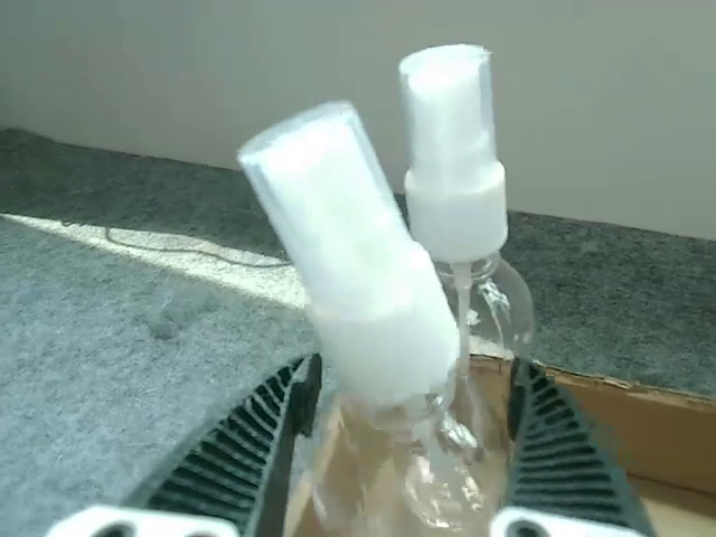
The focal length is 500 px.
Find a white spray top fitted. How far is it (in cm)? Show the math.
Location: (455, 173)
Edge pixels: (447, 46), (459, 262)
Span in the image = √((459 - 447)² + (262 - 46)²) = 216 px
Real span ≈ 4.4 cm
Depth = focal length · real span / span in the image = 500 · 4.4 / 216 = 10.2 cm
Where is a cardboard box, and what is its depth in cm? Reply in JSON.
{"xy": [662, 430], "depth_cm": 16.3}
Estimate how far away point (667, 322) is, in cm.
23.9
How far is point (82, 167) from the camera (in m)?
0.453
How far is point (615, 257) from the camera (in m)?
0.282
